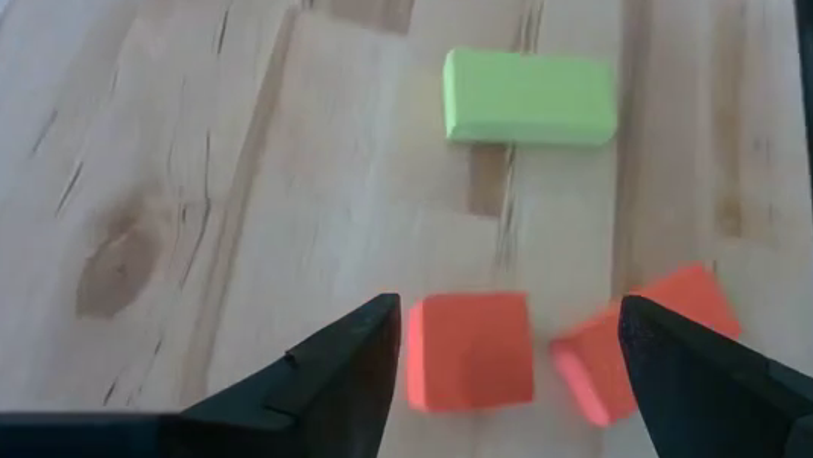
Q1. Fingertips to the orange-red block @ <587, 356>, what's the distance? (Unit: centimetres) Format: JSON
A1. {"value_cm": 4.8}

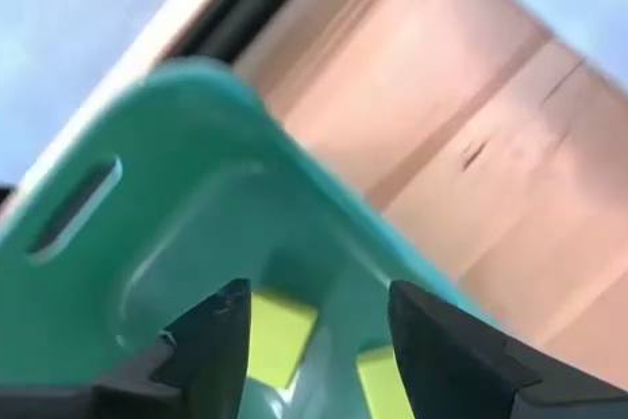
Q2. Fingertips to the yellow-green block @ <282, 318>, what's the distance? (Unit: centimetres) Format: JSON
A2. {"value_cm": 7.0}

